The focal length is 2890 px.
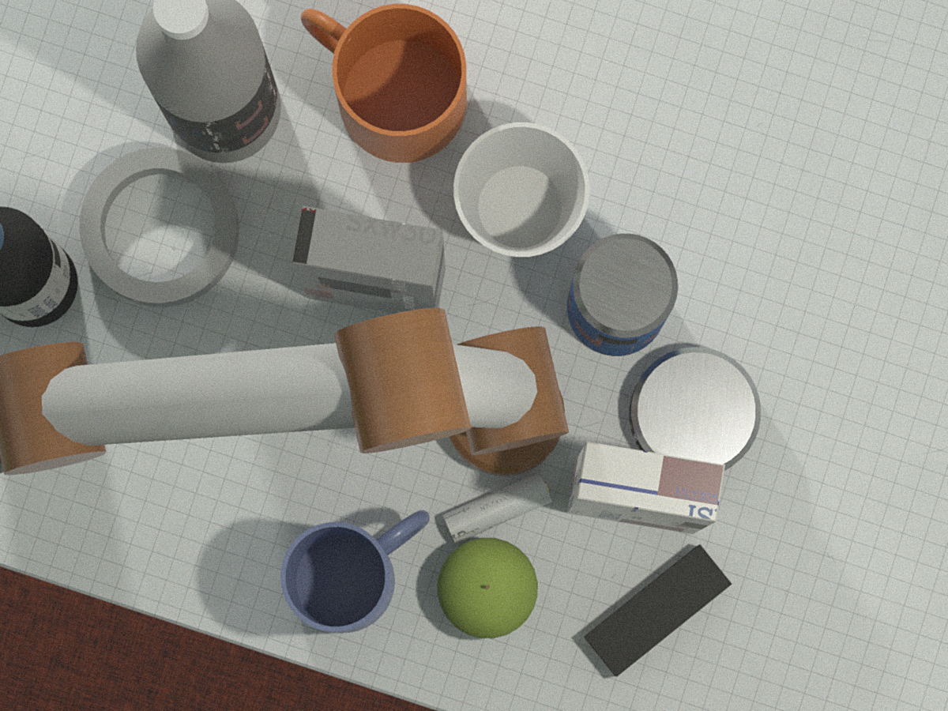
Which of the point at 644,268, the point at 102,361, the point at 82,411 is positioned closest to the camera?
the point at 82,411

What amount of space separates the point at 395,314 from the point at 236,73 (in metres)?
0.300

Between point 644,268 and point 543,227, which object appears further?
point 543,227

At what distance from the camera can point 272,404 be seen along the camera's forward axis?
5.063ft

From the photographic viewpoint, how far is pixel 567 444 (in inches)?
75.47

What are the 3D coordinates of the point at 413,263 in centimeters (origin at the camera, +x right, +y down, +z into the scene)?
(-3.7, -5.6, 175.1)

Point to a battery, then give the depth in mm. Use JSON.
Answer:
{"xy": [497, 508], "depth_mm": 1892}

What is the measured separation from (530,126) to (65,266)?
0.314m

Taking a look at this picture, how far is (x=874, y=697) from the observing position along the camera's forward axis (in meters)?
1.900

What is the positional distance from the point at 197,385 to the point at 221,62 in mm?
242

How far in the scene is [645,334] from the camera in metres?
1.809

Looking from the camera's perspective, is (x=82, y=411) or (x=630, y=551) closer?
(x=82, y=411)

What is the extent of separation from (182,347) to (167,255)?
0.063 meters

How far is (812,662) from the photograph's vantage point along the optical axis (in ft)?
6.241

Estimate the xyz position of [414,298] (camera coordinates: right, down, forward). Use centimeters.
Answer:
(-3.8, -3.6, 182.2)

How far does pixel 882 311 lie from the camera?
1.926 m

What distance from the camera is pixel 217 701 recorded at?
2.692 meters

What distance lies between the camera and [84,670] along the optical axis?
106.09 inches

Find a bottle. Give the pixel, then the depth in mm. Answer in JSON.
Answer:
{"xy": [209, 77], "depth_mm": 1723}
